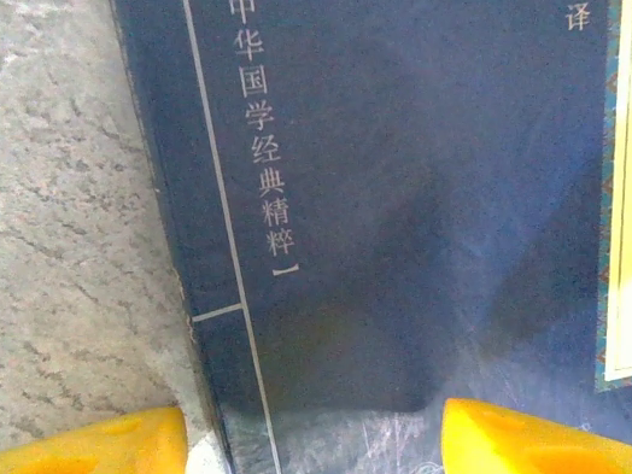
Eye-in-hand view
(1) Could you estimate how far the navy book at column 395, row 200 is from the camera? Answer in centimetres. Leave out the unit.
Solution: 8.7
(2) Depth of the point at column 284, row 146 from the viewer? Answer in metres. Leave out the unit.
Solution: 0.078
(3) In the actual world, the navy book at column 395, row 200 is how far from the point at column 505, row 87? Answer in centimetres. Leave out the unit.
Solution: 2.9
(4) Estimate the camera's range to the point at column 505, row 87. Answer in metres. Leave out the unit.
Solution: 0.087
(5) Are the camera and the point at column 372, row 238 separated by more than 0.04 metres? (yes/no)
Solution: yes
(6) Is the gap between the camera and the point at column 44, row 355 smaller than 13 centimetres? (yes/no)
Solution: yes
